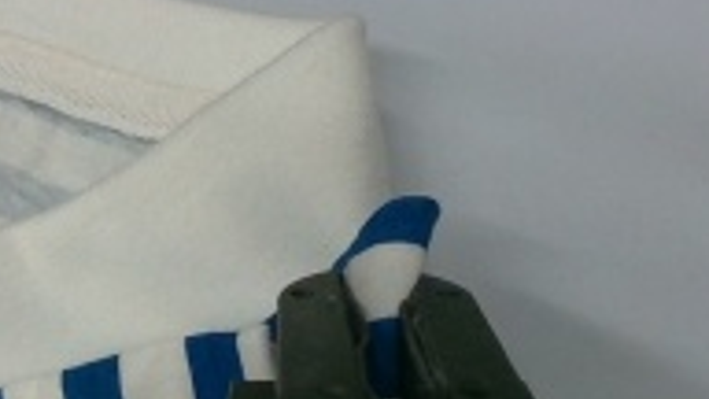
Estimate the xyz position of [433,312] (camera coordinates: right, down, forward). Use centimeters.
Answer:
(0.8, 1.2, 8.7)

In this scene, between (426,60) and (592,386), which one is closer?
(592,386)

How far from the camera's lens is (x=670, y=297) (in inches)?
4.77

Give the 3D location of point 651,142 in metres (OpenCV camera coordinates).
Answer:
(0.047, -0.009, 0.133)

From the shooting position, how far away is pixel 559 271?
124mm

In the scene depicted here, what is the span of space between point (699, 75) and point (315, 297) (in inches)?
3.28

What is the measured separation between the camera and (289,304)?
8.7 centimetres

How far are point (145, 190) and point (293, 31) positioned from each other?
37mm

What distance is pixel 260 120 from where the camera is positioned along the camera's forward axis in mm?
106

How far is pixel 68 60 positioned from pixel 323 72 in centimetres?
4.9

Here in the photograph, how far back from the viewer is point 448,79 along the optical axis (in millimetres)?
142

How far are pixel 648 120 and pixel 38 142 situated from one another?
98mm

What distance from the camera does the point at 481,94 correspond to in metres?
0.140

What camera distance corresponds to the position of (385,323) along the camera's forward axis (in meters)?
0.088

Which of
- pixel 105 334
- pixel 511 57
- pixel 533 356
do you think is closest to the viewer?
pixel 105 334

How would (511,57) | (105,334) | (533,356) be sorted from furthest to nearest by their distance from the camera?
(511,57)
(533,356)
(105,334)

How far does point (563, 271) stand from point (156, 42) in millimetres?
73

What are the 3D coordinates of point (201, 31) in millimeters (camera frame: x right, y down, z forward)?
(-24, -26, 127)

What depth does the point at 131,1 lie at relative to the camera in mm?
133

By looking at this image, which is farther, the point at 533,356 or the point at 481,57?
the point at 481,57

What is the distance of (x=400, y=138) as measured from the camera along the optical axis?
138 millimetres

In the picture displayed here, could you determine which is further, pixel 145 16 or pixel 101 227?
pixel 145 16
